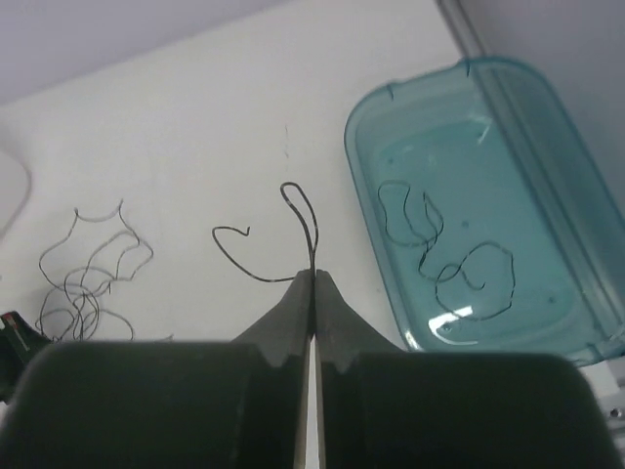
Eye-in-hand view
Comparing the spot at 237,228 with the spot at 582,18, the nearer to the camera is the spot at 582,18.
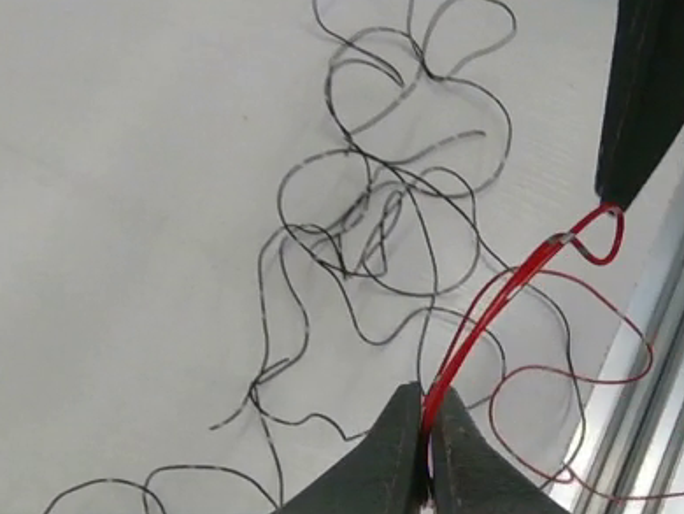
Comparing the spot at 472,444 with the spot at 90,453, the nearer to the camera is the spot at 472,444.
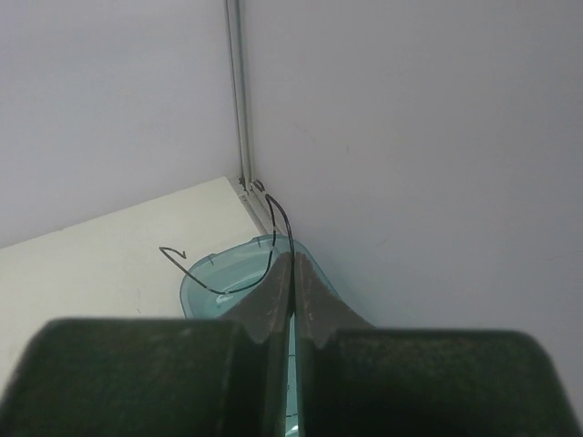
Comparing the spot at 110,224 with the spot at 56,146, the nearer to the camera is the spot at 56,146.
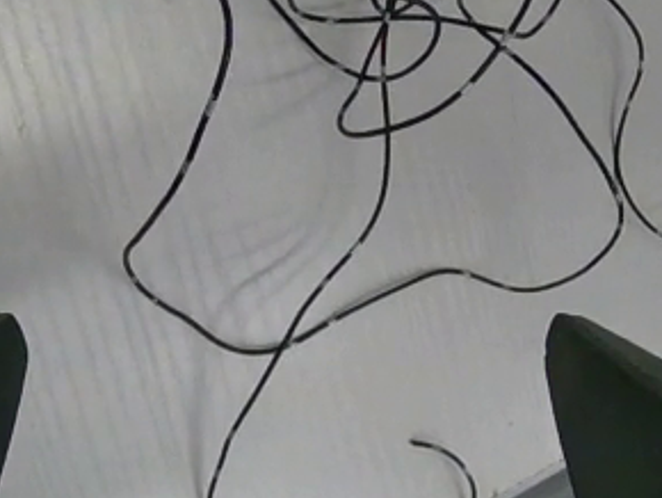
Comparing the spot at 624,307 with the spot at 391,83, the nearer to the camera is the spot at 391,83.
